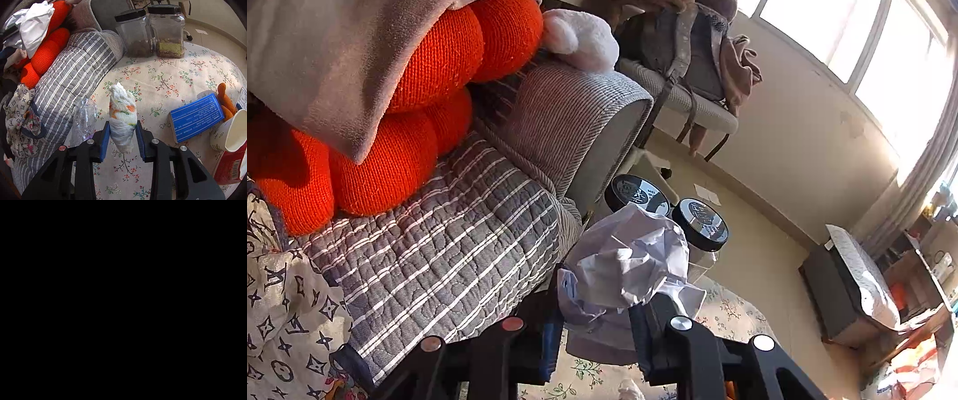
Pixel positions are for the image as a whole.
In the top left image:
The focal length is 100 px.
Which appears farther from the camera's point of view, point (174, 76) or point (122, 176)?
point (174, 76)

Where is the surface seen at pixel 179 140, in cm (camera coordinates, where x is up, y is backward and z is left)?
(-6.0, -11.6, -8.3)

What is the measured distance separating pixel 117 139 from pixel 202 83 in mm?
233

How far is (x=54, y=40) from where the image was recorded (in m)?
0.22

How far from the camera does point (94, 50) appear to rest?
0.765 feet

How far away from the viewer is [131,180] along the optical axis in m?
0.14

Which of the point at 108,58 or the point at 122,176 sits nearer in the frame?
the point at 122,176

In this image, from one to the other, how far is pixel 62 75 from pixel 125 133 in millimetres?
207

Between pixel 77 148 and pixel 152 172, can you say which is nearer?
pixel 77 148

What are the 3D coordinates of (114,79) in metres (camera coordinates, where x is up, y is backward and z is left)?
(0.062, -0.274, 0.026)

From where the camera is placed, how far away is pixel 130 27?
0.20 meters

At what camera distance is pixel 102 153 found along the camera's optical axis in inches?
2.62

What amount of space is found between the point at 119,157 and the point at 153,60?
0.27 metres

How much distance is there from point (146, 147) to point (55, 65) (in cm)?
29.9

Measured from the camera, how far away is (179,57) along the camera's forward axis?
23.4 centimetres

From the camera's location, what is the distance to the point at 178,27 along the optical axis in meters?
0.16

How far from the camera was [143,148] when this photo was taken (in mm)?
72
